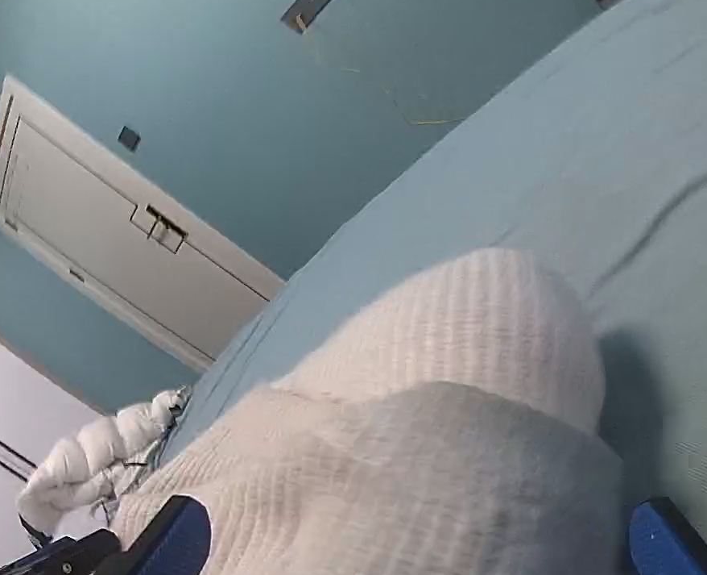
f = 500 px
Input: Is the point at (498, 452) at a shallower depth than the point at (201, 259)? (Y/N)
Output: Y
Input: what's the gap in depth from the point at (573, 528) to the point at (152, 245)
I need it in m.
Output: 2.05
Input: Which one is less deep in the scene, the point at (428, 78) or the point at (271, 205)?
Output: point at (428, 78)
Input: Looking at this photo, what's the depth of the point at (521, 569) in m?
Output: 0.09
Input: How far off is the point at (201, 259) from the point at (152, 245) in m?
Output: 0.26
